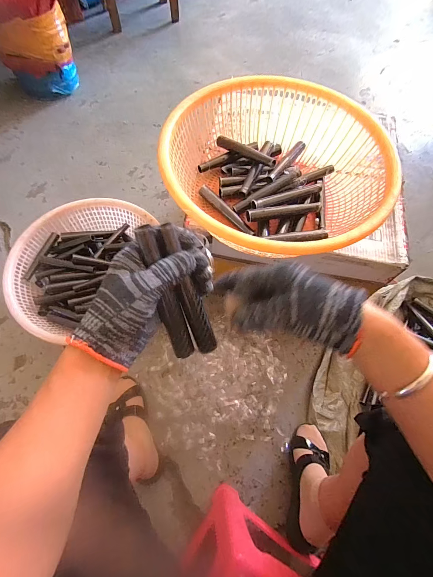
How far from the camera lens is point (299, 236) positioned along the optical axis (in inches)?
19.73

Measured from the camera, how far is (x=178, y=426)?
26.17 inches

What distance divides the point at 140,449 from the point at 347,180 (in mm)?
699

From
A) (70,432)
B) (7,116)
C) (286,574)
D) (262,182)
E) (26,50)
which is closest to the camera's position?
(70,432)

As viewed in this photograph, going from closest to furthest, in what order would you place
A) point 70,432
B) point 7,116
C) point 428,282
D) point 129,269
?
point 70,432, point 129,269, point 428,282, point 7,116

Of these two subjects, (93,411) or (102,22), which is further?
(102,22)

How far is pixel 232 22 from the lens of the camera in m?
1.348

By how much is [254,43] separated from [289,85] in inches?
40.03

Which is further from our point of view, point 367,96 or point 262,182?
point 367,96

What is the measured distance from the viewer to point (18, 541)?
18.1 cm

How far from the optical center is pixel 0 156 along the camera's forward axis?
0.988 metres

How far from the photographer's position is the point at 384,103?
1.167m

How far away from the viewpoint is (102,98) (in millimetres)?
1116

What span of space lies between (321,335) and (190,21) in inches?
67.34

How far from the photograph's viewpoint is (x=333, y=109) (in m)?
0.556

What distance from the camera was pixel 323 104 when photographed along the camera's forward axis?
56.3 centimetres

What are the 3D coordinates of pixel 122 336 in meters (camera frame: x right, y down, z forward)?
(-0.082, 0.042, 0.244)

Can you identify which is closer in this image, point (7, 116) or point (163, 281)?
point (163, 281)

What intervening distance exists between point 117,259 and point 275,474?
2.114ft

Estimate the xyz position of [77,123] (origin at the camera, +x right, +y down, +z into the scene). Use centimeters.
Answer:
(-52.7, -62.4, 105.7)

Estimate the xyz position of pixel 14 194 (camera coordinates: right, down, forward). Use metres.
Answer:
(-0.672, -0.313, 0.933)

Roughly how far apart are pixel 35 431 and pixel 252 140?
0.655m

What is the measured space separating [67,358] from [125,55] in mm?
1472
